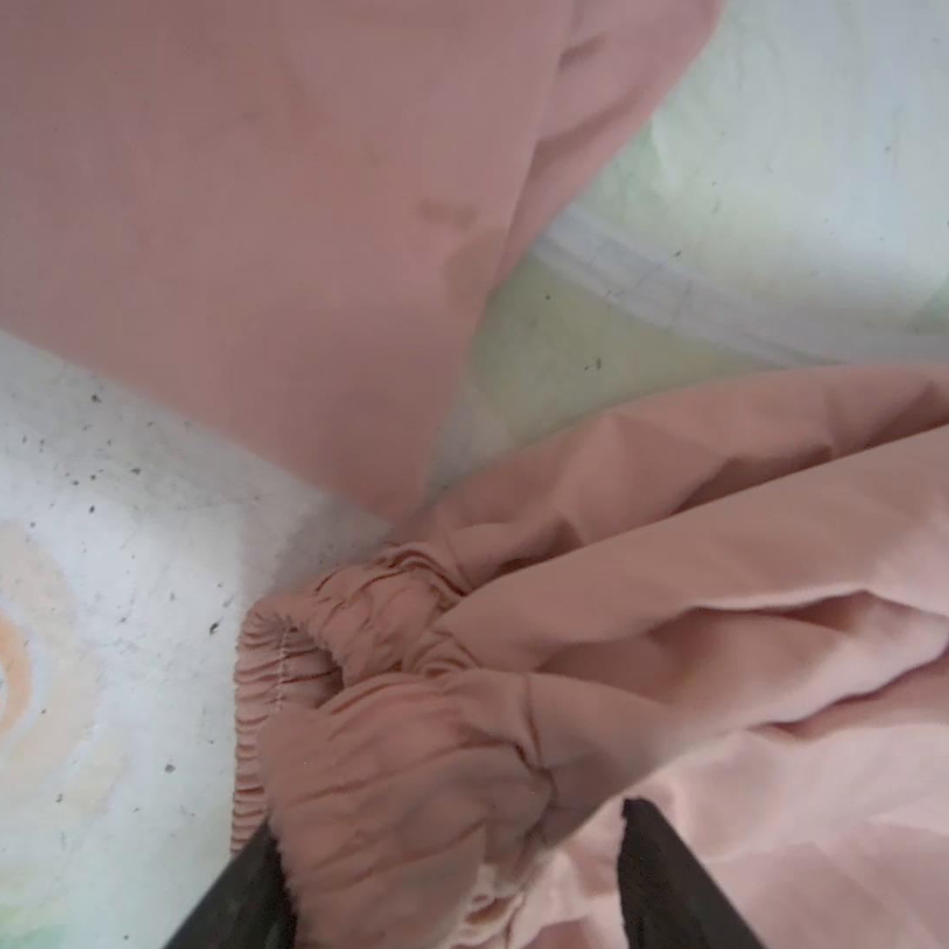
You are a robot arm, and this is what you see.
Measure the sideways offset of the dusty-pink garment near (226, 194) from the jaws. Measure in inches.
1.7 to the left

How far must the jaws travel forward to reach the level of the dusty-pink garment near (226, 194)? Measure in inches.
2.5

The dusty-pink garment near (226, 194): how far above or below the gripper axis, as the wrist camera sees it? Measure in inches.
3.4 up

